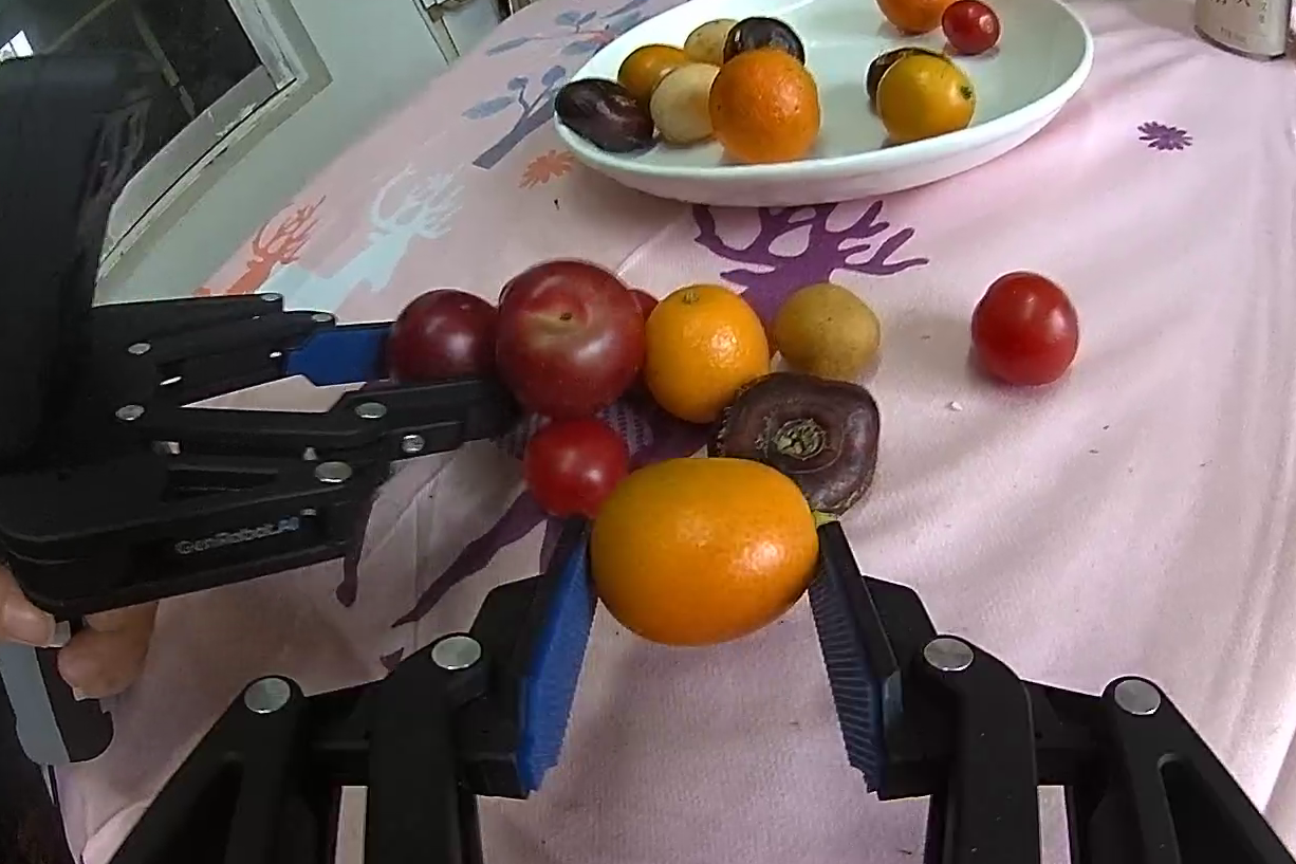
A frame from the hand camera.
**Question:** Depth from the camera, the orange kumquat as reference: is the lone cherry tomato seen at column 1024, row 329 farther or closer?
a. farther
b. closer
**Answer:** a. farther

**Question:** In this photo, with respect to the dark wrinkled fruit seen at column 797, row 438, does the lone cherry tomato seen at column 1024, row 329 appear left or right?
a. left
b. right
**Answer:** b. right

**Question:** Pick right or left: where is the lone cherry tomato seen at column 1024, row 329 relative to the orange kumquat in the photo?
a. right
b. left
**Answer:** a. right

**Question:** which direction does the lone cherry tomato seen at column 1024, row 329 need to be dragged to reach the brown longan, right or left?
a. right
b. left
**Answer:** b. left

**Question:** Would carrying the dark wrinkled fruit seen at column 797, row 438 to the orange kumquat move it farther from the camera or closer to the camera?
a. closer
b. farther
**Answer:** a. closer

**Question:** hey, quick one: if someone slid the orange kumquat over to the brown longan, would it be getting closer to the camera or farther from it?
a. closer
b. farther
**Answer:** b. farther

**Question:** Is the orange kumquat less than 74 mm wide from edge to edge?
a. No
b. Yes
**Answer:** b. Yes

